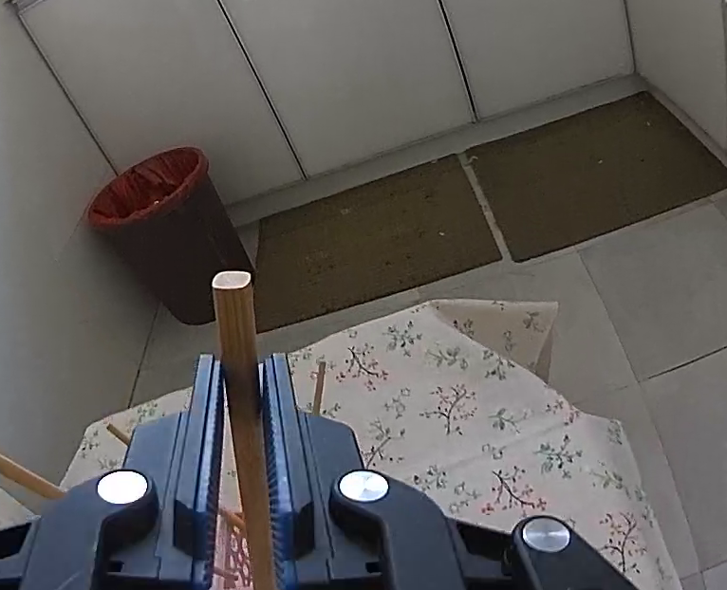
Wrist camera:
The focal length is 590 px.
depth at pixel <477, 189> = 121 cm
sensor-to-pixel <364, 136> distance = 124 cm
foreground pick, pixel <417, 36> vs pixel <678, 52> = pixel <678, 52>
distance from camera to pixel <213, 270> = 113 cm
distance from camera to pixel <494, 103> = 121 cm
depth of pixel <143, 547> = 7 cm
